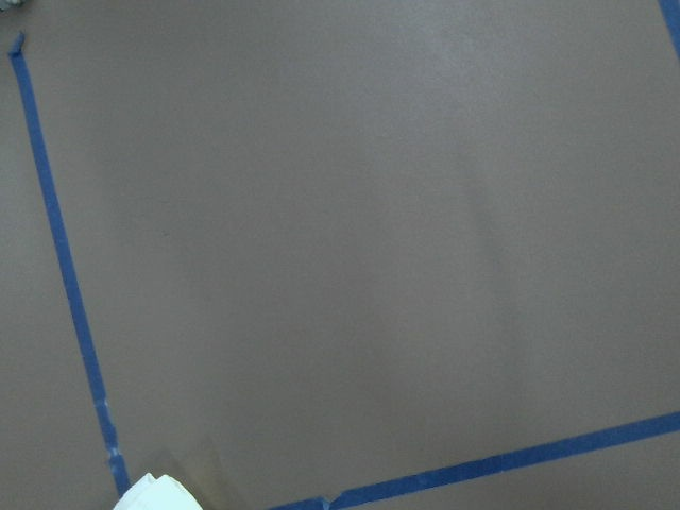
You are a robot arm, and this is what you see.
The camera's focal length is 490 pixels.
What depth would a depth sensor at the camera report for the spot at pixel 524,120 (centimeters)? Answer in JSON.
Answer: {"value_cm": 28.6}
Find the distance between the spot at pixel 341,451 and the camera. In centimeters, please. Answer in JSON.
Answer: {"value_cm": 29.4}
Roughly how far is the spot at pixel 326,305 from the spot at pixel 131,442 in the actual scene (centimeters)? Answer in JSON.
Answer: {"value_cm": 15.6}
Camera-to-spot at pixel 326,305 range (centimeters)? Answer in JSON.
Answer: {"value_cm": 30.0}
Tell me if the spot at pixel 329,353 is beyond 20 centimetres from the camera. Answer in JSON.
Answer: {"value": true}
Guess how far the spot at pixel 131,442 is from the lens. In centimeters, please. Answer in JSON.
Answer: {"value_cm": 31.7}
